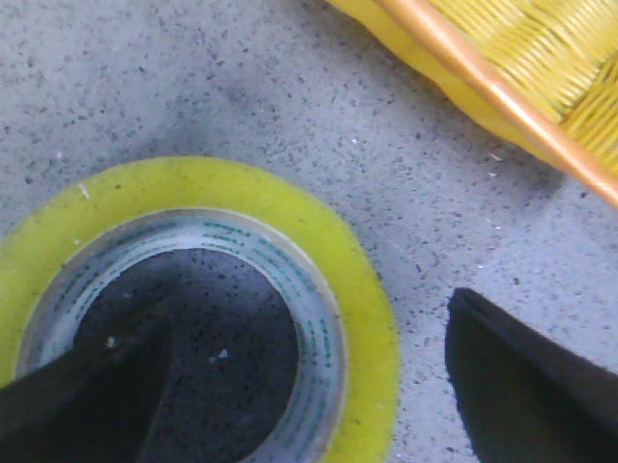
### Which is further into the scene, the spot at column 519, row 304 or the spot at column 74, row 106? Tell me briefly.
Looks like the spot at column 519, row 304.

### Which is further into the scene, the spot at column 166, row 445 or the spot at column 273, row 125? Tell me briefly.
Looks like the spot at column 273, row 125.

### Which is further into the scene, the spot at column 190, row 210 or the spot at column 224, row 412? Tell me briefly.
Looks like the spot at column 224, row 412.

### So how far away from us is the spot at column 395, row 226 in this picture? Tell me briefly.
Its depth is about 7.6 inches.

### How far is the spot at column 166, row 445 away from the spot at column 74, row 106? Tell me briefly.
They're about 4.7 inches apart.

